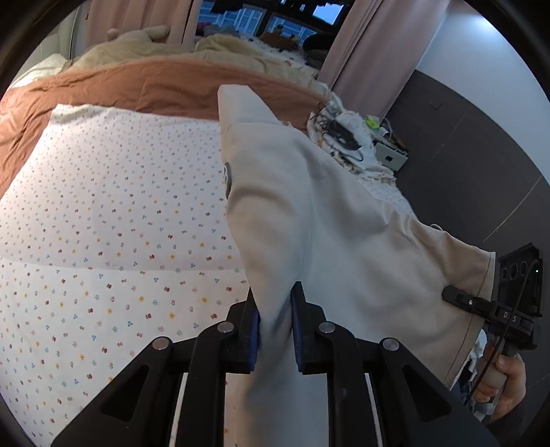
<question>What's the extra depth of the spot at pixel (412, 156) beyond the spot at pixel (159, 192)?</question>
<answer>~38.6in.</answer>
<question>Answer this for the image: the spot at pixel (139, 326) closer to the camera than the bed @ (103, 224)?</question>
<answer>Yes.</answer>
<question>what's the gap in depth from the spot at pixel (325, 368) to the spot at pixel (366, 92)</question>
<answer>~45.3in.</answer>
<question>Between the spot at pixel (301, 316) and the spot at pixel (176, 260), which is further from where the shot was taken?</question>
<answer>The spot at pixel (176, 260).</answer>
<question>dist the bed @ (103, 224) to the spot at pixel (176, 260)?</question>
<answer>~5.2in.</answer>
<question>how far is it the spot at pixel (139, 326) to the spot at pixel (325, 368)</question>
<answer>~8.8in.</answer>
